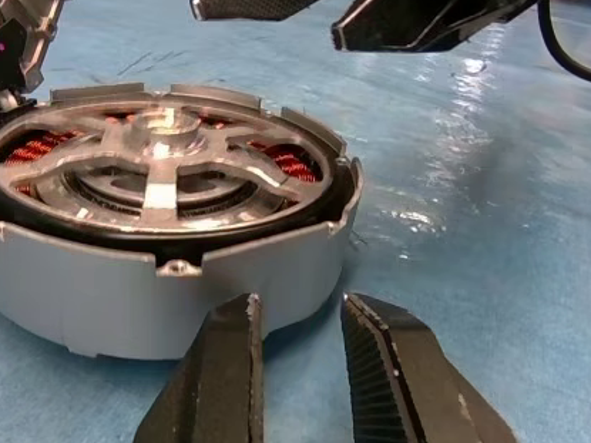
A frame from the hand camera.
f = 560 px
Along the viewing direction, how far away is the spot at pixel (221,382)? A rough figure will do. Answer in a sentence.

From the viewpoint of this photo, the spot at pixel (221,382) is 7 cm away.

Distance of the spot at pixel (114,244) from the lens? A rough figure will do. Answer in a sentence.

The scene depth at the spot at pixel (114,244) is 10 cm.

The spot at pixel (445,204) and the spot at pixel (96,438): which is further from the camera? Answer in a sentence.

Between the spot at pixel (445,204) and the spot at pixel (96,438), the one lying at greater depth is the spot at pixel (445,204).

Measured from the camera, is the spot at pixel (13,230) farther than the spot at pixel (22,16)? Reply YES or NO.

NO

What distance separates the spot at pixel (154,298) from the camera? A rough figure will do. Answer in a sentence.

From where the picture was taken, the spot at pixel (154,298) is about 10 cm away.

